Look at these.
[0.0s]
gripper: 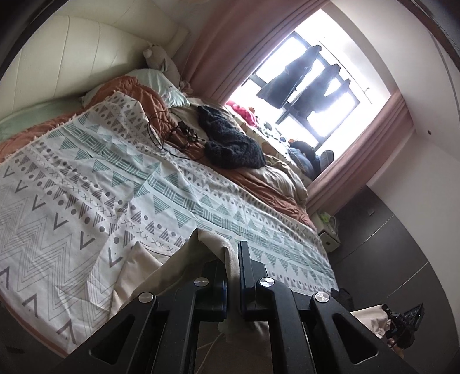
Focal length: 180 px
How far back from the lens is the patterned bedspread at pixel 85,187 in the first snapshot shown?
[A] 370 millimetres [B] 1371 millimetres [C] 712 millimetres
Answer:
[A] 370 millimetres
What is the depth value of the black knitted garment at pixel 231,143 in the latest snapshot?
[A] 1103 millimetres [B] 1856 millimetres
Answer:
[A] 1103 millimetres
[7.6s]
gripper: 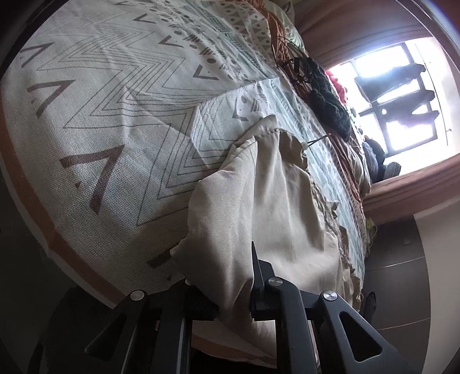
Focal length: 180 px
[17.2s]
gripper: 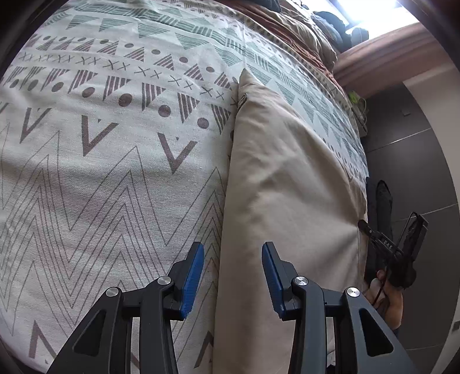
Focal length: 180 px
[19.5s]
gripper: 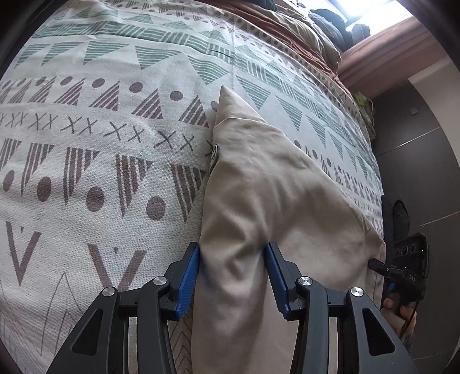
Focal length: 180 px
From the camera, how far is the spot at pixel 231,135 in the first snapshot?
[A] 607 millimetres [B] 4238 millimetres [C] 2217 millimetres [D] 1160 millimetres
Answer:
[D] 1160 millimetres
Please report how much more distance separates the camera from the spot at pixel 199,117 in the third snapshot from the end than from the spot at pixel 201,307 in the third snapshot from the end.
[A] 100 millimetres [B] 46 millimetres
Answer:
[A] 100 millimetres
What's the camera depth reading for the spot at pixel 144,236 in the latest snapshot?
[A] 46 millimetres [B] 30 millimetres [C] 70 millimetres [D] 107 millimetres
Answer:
[D] 107 millimetres
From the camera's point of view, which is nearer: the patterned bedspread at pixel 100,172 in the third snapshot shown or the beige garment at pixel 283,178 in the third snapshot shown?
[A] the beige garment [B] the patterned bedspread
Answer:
[B] the patterned bedspread
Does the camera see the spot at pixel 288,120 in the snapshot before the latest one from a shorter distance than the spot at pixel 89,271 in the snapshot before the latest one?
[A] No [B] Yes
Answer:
[A] No
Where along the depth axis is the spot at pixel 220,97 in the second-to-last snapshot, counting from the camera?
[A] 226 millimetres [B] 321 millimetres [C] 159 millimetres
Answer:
[A] 226 millimetres
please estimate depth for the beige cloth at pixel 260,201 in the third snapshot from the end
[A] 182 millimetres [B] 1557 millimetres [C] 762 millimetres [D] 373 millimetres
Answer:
[A] 182 millimetres
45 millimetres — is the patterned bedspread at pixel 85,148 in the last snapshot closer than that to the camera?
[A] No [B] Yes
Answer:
[A] No
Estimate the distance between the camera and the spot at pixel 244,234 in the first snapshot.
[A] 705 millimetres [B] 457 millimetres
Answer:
[A] 705 millimetres
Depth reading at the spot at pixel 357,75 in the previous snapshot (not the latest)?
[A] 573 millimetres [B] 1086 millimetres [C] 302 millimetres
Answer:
[B] 1086 millimetres
